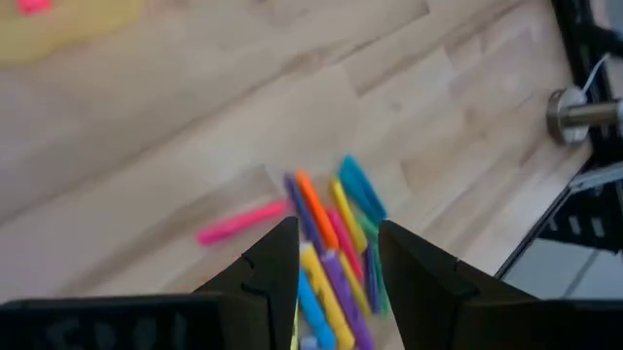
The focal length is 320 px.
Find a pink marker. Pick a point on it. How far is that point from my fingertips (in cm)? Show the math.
Where the fingertips would meet: pixel (343, 232), depth ~ 11.0 cm
Pink marker: pixel (226, 228), depth ~ 26.5 cm
Ahead = object depth - fingertip depth = 26.5 - 11.0 = 15.5 cm
Right of the fingertips ~ -8.4 cm
Down from the fingertips ~ 2.4 cm
Distance = sqrt(ahead**2 + right**2 + down**2) = sqrt(15.5**2 + (-8.4)**2 + 2.4**2) = 17.8 cm
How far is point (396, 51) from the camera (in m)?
0.358
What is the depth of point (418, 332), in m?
0.077
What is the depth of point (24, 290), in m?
0.210
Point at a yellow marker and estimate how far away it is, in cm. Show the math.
Position in the image: (360, 242)
Edge pixels: (332, 178), (364, 251)
Span in the image = sqrt((364 - 332)**2 + (251 - 178)**2) = 80 px
Physical span ~ 8.4 cm
Depth = focal length * physical span / span in the image = 320 * 8.4 / 80 = 33.6 cm
